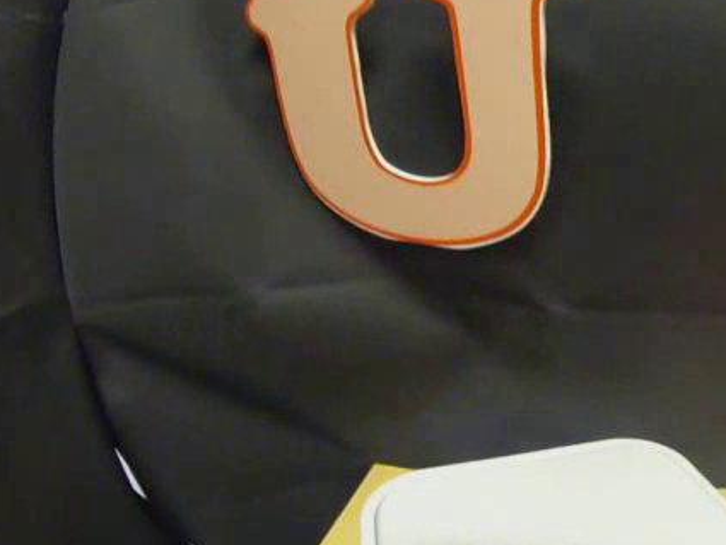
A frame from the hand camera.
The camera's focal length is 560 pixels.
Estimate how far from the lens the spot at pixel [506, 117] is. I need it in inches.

16.3 in

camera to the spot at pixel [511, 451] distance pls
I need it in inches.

24.8 in

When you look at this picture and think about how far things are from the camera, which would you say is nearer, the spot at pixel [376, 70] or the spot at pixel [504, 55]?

the spot at pixel [504, 55]

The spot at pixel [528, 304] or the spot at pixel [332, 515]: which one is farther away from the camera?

the spot at pixel [332, 515]

